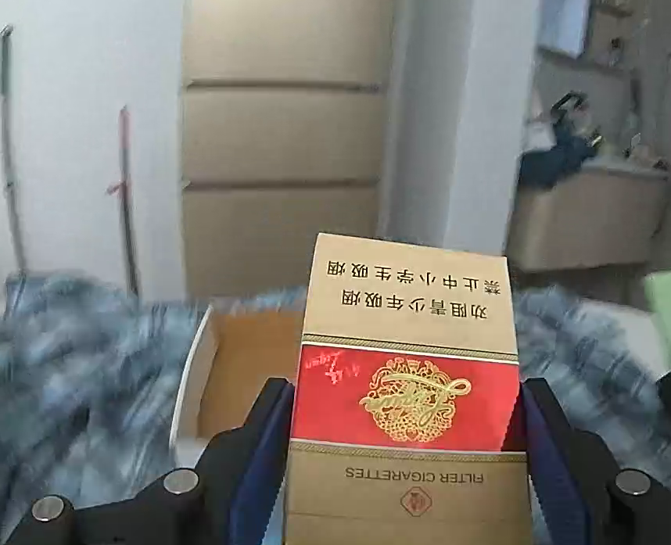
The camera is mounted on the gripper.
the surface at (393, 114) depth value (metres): 1.76
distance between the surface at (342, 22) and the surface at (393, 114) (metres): 0.71
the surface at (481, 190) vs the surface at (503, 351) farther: surface at (481, 190)
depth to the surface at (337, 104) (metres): 1.16
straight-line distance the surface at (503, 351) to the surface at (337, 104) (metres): 1.14
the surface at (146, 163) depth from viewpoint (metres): 1.56
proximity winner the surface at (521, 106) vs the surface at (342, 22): surface at (342, 22)
